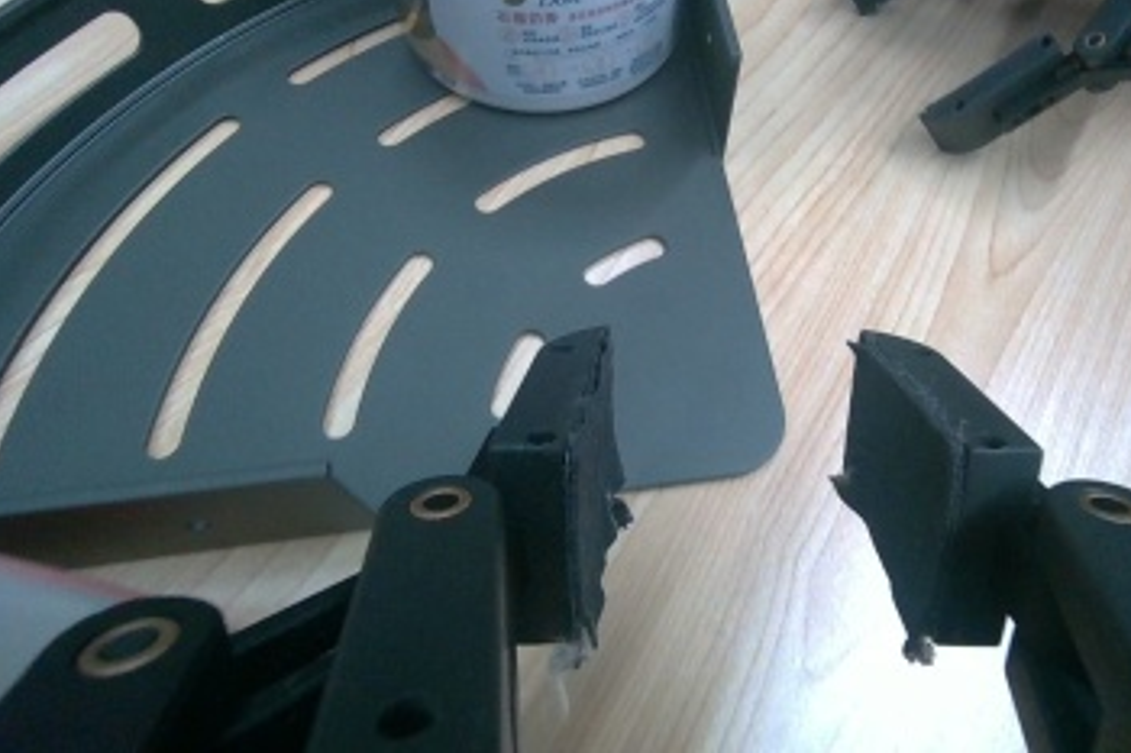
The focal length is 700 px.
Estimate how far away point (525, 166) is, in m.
0.21
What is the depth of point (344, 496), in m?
0.14
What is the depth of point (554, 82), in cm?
20.9
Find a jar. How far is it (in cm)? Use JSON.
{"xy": [550, 40], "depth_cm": 19.5}
